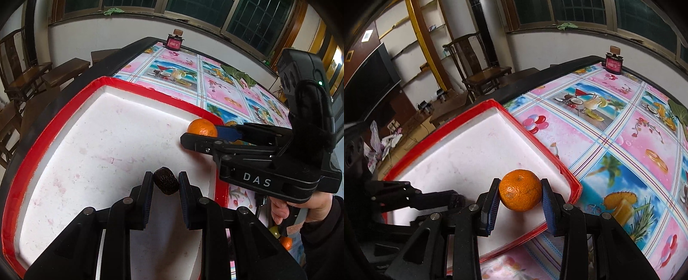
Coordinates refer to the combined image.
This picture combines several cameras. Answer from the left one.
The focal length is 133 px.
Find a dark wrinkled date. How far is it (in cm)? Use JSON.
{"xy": [165, 180], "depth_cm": 11.1}
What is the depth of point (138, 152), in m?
0.15
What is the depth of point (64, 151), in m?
0.12
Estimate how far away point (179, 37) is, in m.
0.38
